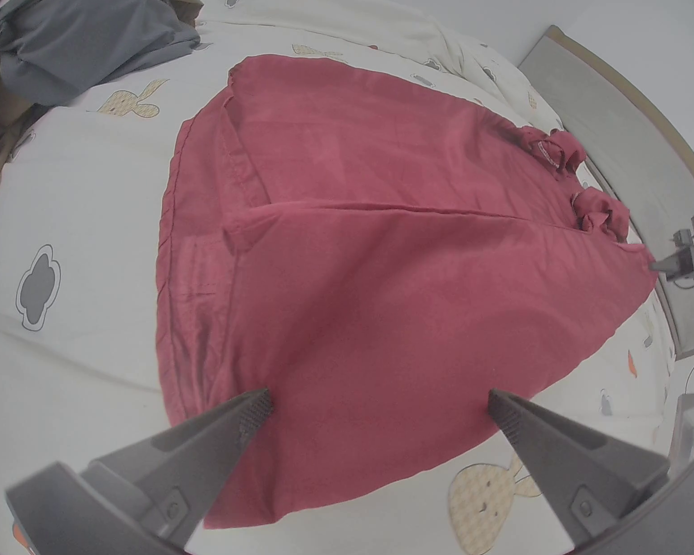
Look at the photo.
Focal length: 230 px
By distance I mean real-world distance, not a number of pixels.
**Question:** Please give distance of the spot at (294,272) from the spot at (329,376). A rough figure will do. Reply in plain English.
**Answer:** In the real scene, the spot at (294,272) and the spot at (329,376) are separated by 4 cm, point to point.

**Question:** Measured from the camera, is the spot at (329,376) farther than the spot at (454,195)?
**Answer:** No

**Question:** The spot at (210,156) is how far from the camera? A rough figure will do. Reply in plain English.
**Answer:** The spot at (210,156) sits 11 cm from the camera.

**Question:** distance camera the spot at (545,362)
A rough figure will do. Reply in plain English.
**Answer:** Seen from the camera, the spot at (545,362) lies at a depth of 10 cm.

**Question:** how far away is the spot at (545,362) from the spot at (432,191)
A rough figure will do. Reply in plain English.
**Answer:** Straight-line distance, the spot at (432,191) to the spot at (545,362): 13 cm.

